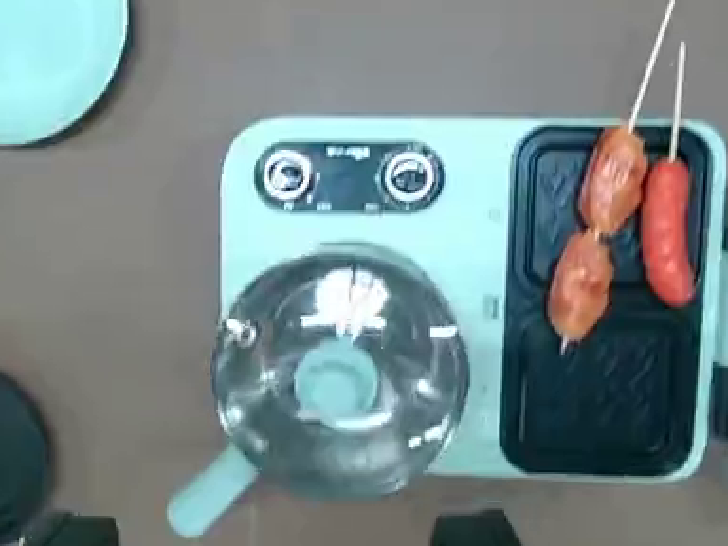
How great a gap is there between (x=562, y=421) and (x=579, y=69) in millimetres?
264

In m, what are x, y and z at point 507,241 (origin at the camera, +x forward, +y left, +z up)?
(0.525, -0.100, 0.022)

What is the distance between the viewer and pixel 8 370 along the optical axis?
592mm

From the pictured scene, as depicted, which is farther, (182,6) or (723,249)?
(182,6)

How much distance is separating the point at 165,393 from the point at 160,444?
0.044 metres

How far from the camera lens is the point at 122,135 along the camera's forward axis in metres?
0.577

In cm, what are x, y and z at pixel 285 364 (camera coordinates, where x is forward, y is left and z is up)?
(43.1, 4.7, -5.4)

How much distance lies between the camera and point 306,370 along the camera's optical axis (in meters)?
0.418

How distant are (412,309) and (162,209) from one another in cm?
24.7

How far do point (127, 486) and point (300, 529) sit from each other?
0.149 meters

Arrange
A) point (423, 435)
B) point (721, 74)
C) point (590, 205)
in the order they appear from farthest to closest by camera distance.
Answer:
1. point (721, 74)
2. point (590, 205)
3. point (423, 435)

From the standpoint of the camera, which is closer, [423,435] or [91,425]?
[423,435]

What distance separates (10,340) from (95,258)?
10.1 cm

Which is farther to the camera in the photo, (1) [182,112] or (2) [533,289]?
(1) [182,112]

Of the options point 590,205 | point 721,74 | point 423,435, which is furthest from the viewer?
point 721,74

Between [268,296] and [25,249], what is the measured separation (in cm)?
26.6

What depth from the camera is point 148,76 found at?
0.573 m

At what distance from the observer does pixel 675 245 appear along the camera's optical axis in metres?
0.502

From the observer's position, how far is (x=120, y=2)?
55.0 centimetres

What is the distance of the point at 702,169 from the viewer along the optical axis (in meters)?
0.515

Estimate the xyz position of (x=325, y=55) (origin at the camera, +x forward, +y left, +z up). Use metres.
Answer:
(0.570, 0.030, 0.167)

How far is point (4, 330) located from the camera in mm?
590

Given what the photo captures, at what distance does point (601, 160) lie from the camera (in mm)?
507
